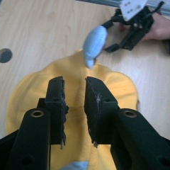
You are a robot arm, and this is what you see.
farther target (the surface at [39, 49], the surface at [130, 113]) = The surface at [39, 49]
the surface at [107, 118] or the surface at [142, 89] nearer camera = The surface at [107, 118]
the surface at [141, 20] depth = 37.8 cm
